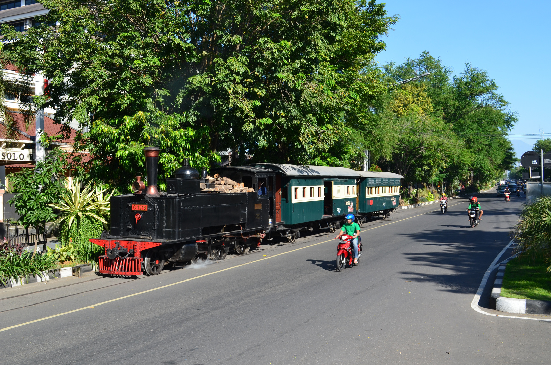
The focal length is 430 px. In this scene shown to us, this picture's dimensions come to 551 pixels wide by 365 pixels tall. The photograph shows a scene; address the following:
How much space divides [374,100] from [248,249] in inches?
732

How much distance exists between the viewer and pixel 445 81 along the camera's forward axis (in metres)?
63.6

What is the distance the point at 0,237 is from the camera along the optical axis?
1250 centimetres

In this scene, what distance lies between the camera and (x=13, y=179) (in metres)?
11.7

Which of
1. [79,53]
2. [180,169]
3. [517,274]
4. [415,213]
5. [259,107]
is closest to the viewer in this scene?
[517,274]

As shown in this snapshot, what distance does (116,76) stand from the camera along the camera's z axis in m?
14.0

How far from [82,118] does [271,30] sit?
8.31m

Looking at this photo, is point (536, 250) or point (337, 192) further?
point (337, 192)

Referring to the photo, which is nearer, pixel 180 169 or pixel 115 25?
pixel 180 169

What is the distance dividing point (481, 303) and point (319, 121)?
43.6ft

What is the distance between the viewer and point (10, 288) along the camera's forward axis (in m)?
9.93

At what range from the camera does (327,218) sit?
20.8 m

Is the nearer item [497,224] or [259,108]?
[259,108]

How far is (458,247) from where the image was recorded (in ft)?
48.8

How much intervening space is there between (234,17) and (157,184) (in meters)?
6.58

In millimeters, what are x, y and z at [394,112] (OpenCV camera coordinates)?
(14380, -8542, 51812)

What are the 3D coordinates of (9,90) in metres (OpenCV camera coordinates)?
(-9.10, -3.16, 14.62)

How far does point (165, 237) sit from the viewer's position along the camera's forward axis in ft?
37.0

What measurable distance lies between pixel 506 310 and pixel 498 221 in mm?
19067

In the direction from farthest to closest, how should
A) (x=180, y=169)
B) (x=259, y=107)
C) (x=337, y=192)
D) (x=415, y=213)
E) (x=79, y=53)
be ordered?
1. (x=415, y=213)
2. (x=337, y=192)
3. (x=259, y=107)
4. (x=79, y=53)
5. (x=180, y=169)

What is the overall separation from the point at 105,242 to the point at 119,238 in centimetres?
36

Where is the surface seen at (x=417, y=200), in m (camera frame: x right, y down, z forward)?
(16.00, 2.04, 48.19)

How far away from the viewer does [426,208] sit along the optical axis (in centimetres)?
4012
